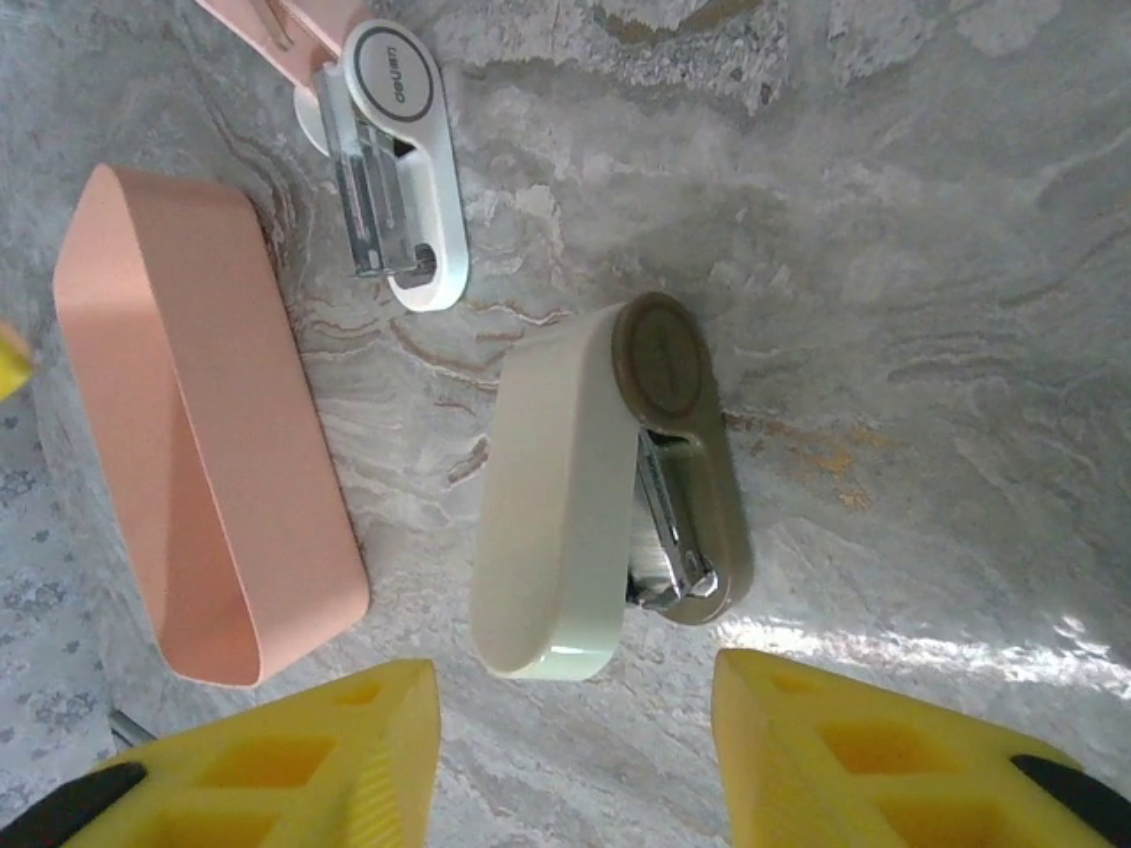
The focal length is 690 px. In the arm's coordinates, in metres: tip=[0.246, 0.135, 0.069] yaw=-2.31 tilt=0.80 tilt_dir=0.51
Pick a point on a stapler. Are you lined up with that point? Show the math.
Stapler: pixel (610, 486)
Spot straight below the gripper: (776, 561)
Gap right in the picture ≈ -0.012 m
Gap up in the picture ≈ 0.020 m
Picture right, in the arm's axes = (cos(yaw), sin(yaw)) = (cos(-2.31), sin(-2.31)) = (-0.674, -0.739)
Picture up, in the arm's axes = (-sin(yaw), cos(yaw)) = (0.739, -0.674)
Move = gap right × picture right + gap up × picture up = -0.012 × (-0.674, -0.739) + 0.020 × (0.739, -0.674) = (0.023, -0.005) m
Goal = tip + move = (0.246, 0.135) + (0.023, -0.005) = (0.269, 0.130) m
Length of the move = √(0.023² + (-0.005)²) = 0.024 m
Lined up (within 0.02 m)? 0.024 ≥ 0.02, so no
